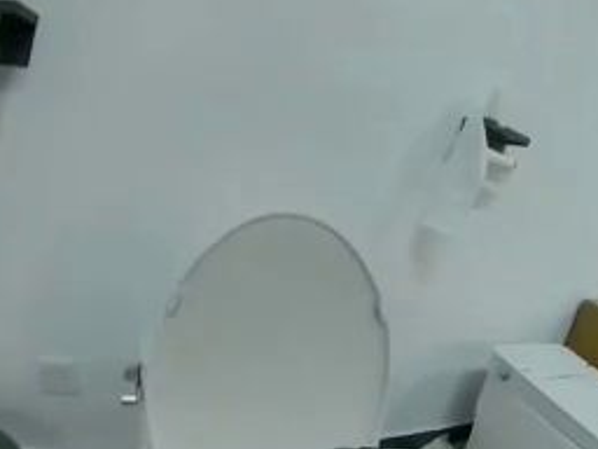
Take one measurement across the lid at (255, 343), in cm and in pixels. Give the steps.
True size ≈ 33.7 cm
Endpoints: (145, 367), (381, 317)
Size in the image = √((381 - 145)² + (367 - 317)²) = 241 px
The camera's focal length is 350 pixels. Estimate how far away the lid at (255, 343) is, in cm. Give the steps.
Distance from the camera = focal length × true size / size in the image = 350 × 33.7 / 241 = 48.9 cm
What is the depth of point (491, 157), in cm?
82.7
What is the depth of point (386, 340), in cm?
54.5
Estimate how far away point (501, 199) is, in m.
0.990
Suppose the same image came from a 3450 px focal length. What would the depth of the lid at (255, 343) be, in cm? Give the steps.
Distance from the camera = focal length × true size / size in the image = 3450 × 33.7 / 241 = 482.4 cm
